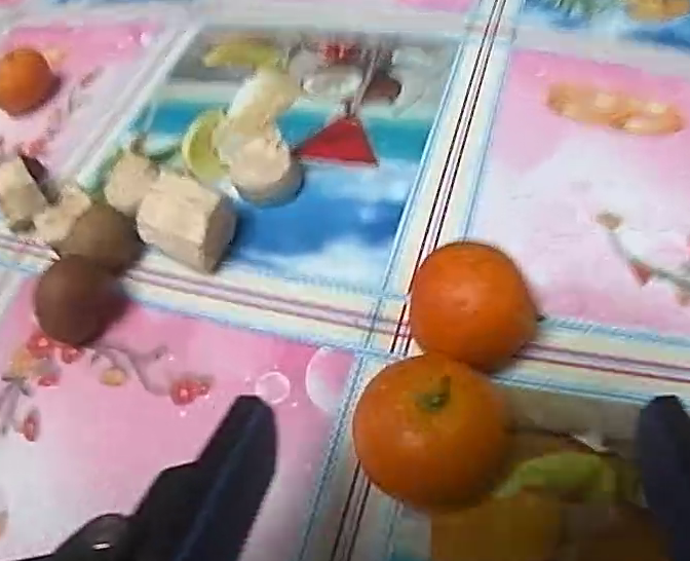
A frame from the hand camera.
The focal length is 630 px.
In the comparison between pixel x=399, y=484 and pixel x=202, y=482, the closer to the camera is pixel x=202, y=482.
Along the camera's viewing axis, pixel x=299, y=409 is 17 centimetres out.
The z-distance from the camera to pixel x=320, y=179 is 21 centimetres.
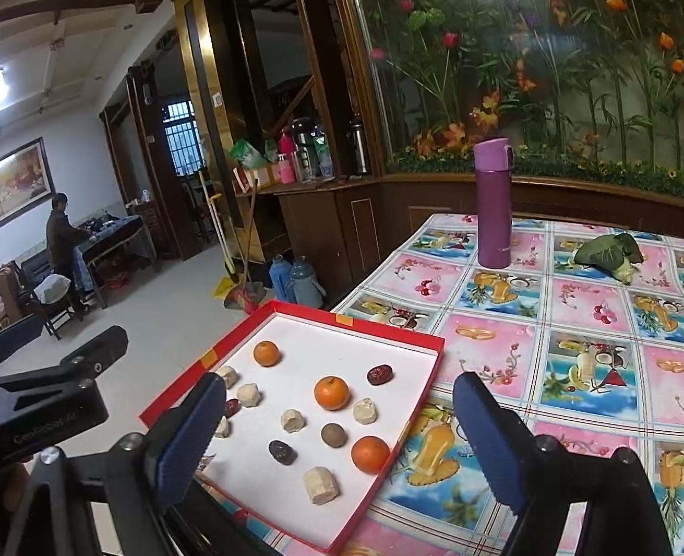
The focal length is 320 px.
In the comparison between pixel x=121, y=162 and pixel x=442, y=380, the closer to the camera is pixel x=442, y=380.
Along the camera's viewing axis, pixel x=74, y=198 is 342 centimetres out.
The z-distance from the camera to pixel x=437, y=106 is 132 centimetres.
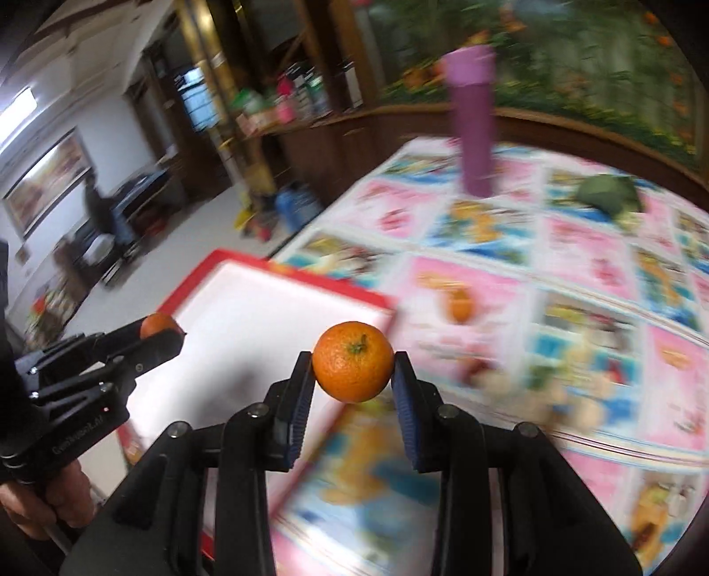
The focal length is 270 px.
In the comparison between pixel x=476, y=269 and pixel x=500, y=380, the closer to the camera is pixel x=500, y=380.
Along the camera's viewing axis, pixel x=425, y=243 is 32 centimetres out.
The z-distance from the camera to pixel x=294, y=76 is 134 centimetres.
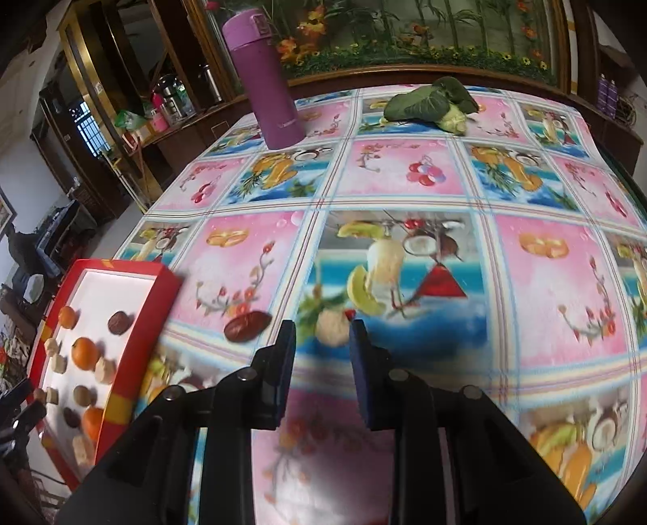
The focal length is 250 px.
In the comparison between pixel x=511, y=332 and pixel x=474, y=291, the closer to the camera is pixel x=511, y=332.
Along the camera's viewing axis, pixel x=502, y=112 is 27 centimetres out.
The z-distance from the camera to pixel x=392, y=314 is 15 centimetres.
